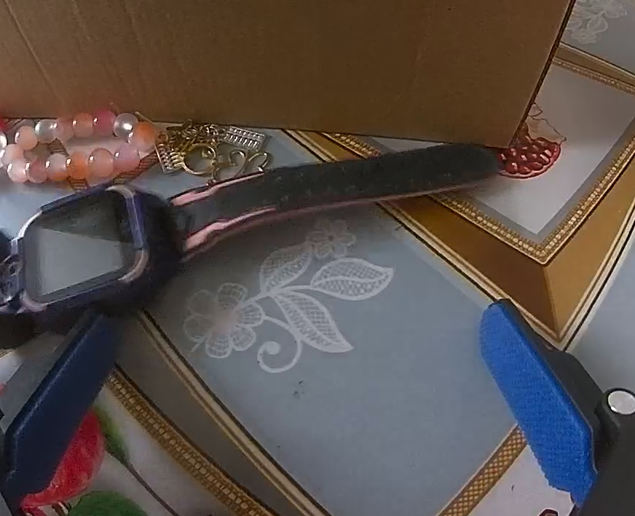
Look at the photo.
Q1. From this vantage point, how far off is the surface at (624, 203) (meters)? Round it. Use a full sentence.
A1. In camera coordinates, the surface at (624, 203) has a depth of 0.13 meters.

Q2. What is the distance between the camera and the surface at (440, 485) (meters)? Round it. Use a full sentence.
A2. Looking through the camera, the surface at (440, 485) is about 0.10 meters away.

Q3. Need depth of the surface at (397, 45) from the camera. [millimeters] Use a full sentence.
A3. The estimated depth of the surface at (397, 45) from the camera is 114 millimeters.

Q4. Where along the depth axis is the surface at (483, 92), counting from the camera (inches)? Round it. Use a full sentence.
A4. Looking through the camera, the surface at (483, 92) is about 5 inches away.

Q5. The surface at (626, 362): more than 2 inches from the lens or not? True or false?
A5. True.

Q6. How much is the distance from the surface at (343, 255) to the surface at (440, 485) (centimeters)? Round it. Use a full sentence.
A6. The real-world distance between the surface at (343, 255) and the surface at (440, 485) is approximately 7 centimeters.

